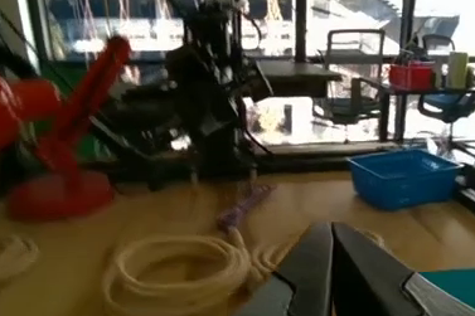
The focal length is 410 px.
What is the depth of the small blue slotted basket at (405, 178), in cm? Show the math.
True span ≈ 16.2 cm
Opposite edges: (354, 186), (457, 171)
Apparent span = √((457 - 354)² + (186 - 171)²) = 104 px
Distance = focal length × true span / apparent span = 410 × 16.2 / 104 = 63.9 cm
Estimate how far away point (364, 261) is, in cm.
8.0
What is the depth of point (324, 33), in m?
3.50
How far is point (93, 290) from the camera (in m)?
0.42
